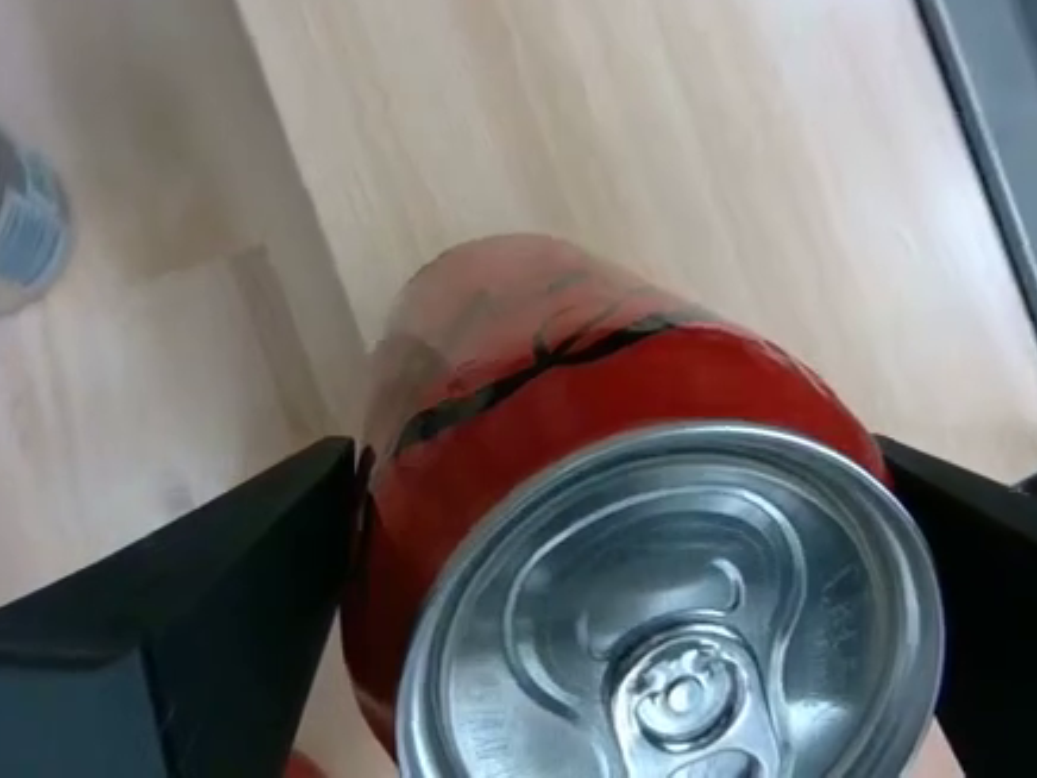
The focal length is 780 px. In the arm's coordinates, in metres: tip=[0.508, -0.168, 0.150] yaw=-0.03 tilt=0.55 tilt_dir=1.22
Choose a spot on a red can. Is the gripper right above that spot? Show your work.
Red can: pixel (621, 565)
Going straight down, the gripper lands at: (622, 473)
Offset right in the picture: about -0.011 m
Offset up in the picture: about -0.008 m
Picture right, in the arm's axes = (cos(yaw), sin(yaw)) = (cos(-0.03), sin(-0.03)) = (1.000, -0.030)
Picture up, in the arm's axes = (-sin(yaw), cos(yaw)) = (0.030, 1.000)
Move = offset right * picture right + offset up * picture up = -0.011 * (1.000, -0.030) + (-0.008) * (0.030, 1.000) = (-0.011, -0.008) m
Goal = tip + move = (0.508, -0.168) + (-0.011, -0.008) = (0.497, -0.176) m
Length of the move = sqrt((-0.011)^2 + (-0.008)^2) = 0.014 m
Lined up (within 0.02 m)? 0.014 < 0.02, so yes
